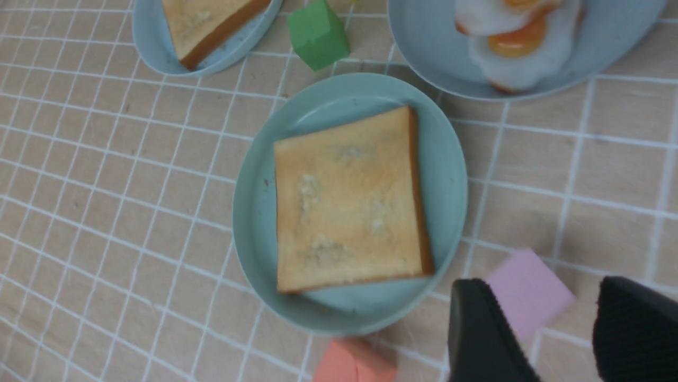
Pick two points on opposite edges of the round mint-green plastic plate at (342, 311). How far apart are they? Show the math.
Real span ≈ 19.1 cm
Edge pixels: (296, 325), (404, 82)
Span in the image = √((404 − 296)² + (325 − 82)²) = 266 px
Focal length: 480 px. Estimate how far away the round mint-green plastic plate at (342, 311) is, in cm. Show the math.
Depth = focal length × real span ÷ span in the image = 480 × 19.1 ÷ 266 = 34.5 cm
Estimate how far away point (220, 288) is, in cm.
39.9
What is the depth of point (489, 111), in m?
0.338
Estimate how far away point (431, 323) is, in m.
0.316
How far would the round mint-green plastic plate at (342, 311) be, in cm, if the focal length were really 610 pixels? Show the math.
Depth = focal length × real span ÷ span in the image = 610 × 19.1 ÷ 266 = 43.8 cm
